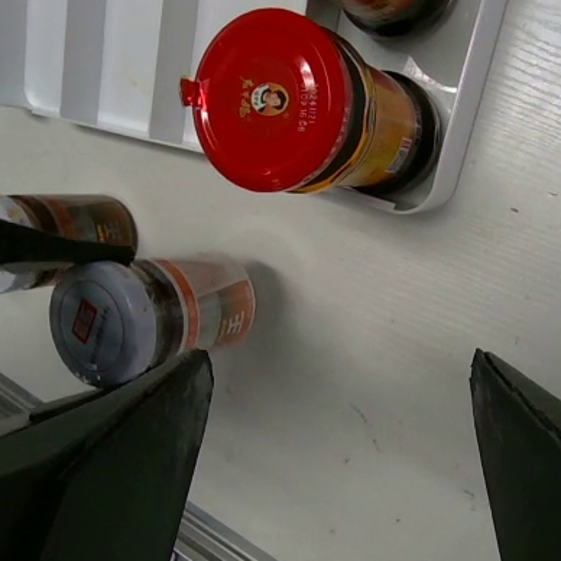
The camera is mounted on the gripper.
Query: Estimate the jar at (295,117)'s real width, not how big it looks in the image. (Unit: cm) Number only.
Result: 6
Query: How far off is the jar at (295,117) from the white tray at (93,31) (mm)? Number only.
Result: 284
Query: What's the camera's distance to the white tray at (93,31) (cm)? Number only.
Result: 40
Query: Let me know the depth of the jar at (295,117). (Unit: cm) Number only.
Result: 20
